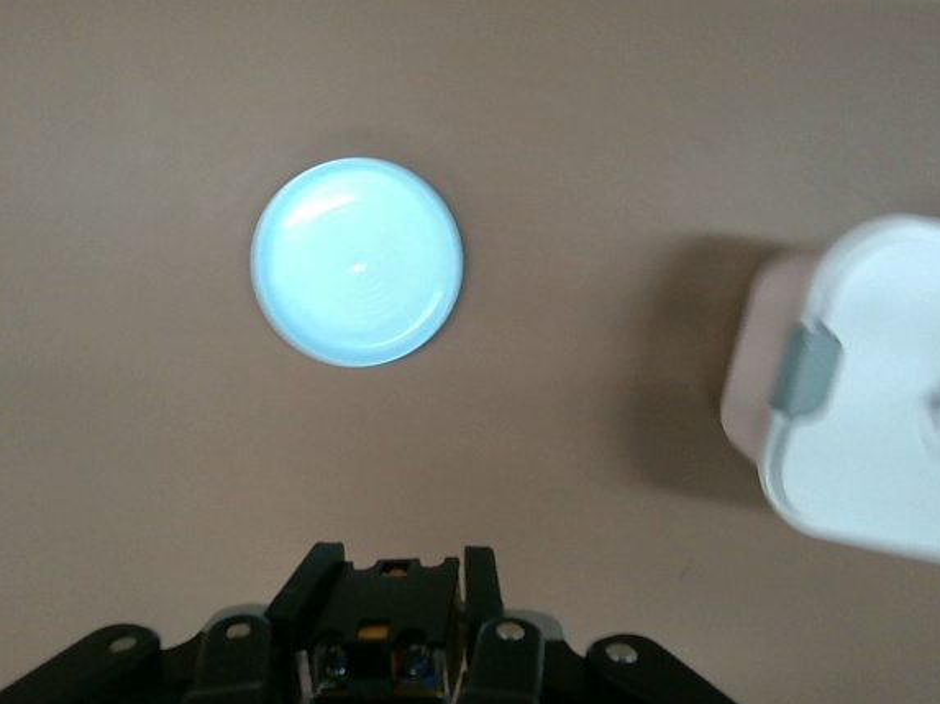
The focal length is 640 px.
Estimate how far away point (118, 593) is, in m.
0.658
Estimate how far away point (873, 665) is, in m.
0.681
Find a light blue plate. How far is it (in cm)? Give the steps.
Pixel: (358, 246)
Edge pixels: (251, 262), (461, 262)
Apparent span = 461 − 251 = 210 px
Actual span ≈ 19.1 cm
Distance from the camera = focal length × actual span / apparent span = 640 × 19.1 / 210 = 58.2 cm
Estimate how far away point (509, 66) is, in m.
0.560
